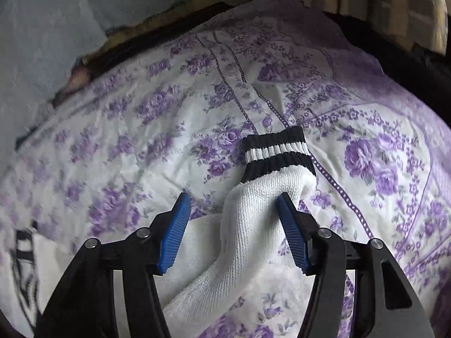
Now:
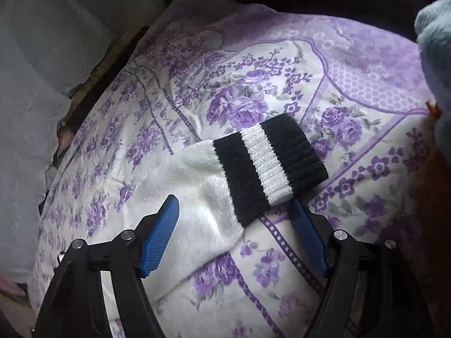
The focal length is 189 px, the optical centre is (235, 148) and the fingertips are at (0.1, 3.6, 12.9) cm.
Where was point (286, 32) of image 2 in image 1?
[403, 107]
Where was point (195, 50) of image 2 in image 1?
[299, 63]
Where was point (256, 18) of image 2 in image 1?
[371, 70]
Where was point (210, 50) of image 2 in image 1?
[321, 74]
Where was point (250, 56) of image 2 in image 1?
[377, 114]
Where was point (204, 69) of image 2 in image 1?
[332, 101]
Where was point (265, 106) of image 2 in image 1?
[397, 179]
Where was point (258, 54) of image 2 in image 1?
[385, 118]
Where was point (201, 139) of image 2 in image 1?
[343, 189]
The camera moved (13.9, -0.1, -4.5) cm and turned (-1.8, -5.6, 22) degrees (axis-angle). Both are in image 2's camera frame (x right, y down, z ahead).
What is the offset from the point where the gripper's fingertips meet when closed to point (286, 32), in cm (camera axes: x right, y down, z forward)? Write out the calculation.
Same point in image 1: (403, 107)
Lens distortion: too large to triangulate
Estimated depth ≈ 18.9 cm
Right of the camera ≈ 6.1 cm
Down from the camera ≈ -13.9 cm
Offset = (right, down, depth) - fingertips = (6.1, -13.9, 18.9) - (0.1, 3.6, 12.9) = (6.0, -17.5, 6.0) cm
Between the fingers? no
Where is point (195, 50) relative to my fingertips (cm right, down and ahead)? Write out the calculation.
Same point in image 1: (299, 63)
Lens distortion: too large to triangulate
Estimated depth ≈ 28.0 cm
Right of the camera ≈ -6.6 cm
Down from the camera ≈ -16.4 cm
Offset = (right, down, depth) - fingertips = (-6.6, -16.4, 28.0) - (0.1, 3.6, 12.9) = (-6.7, -20.0, 15.1) cm
Between the fingers? no
